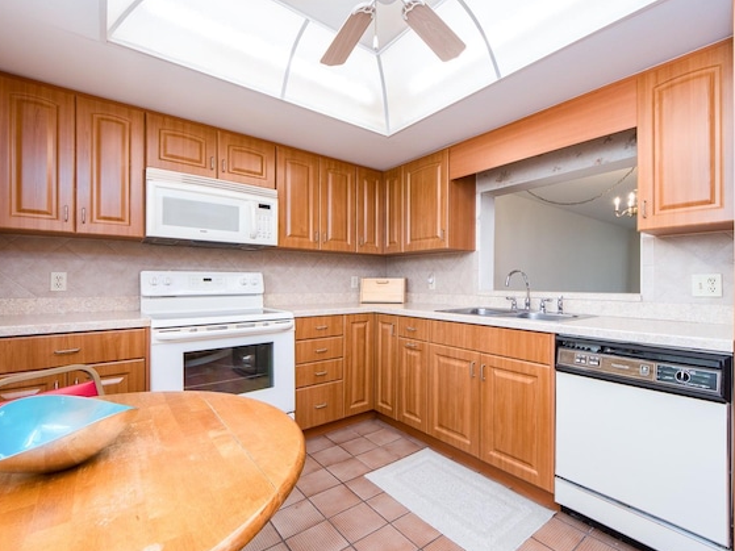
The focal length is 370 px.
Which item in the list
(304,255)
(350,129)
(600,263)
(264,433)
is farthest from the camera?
(600,263)

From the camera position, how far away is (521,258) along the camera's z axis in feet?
14.3

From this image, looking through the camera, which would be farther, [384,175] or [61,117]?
[384,175]

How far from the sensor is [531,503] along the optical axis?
198 cm

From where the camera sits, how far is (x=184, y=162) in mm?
2422

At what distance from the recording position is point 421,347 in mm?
2593

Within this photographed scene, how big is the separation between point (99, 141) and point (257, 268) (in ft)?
4.41

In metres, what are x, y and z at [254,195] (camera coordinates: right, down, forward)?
(-0.83, -0.59, 2.68)

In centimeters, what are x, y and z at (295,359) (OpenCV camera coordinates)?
(-50, 57, 258)

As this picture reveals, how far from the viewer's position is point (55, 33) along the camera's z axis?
5.19ft

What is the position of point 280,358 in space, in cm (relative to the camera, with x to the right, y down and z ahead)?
(-58, 54, 248)

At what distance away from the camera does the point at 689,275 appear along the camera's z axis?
1.94 meters

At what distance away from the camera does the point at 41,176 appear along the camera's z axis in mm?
1987

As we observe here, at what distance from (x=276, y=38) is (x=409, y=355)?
2.16 m

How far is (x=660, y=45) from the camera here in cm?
167

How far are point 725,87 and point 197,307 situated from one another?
3.12 meters

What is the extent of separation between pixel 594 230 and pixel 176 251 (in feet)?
18.9

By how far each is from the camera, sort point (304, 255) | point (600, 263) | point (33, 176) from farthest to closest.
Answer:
1. point (600, 263)
2. point (304, 255)
3. point (33, 176)

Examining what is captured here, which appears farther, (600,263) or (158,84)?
(600,263)

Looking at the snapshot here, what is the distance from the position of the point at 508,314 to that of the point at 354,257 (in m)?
1.55

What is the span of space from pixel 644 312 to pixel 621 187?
9.06 ft

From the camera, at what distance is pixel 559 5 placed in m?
1.68

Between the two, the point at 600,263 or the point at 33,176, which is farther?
the point at 600,263
